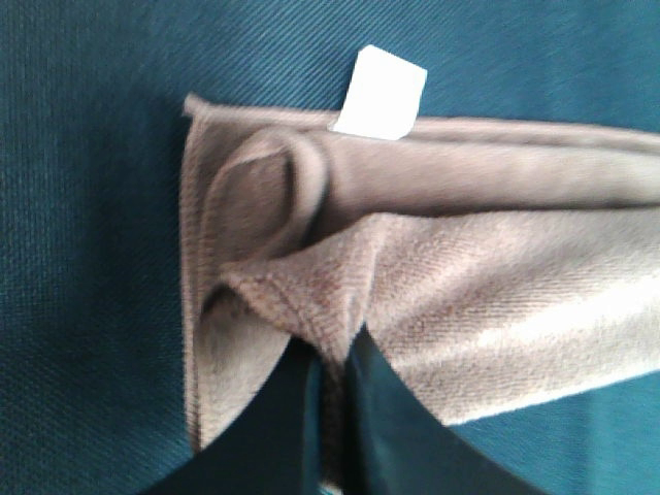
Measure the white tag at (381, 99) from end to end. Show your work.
True size ≈ 3.2 cm
Edge pixels: (367, 136), (398, 57)
Apparent size = sqrt((398 - 367)^2 + (136 - 57)^2) = 85 px
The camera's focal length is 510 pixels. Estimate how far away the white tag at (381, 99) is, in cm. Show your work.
Distance = focal length * true size / apparent size = 510 * 3.2 / 85 = 19.2 cm
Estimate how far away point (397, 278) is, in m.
0.17
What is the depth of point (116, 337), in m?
0.14
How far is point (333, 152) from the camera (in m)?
0.17
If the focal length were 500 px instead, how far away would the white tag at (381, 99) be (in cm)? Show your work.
Distance = focal length * true size / apparent size = 500 * 3.2 / 85 = 18.8 cm
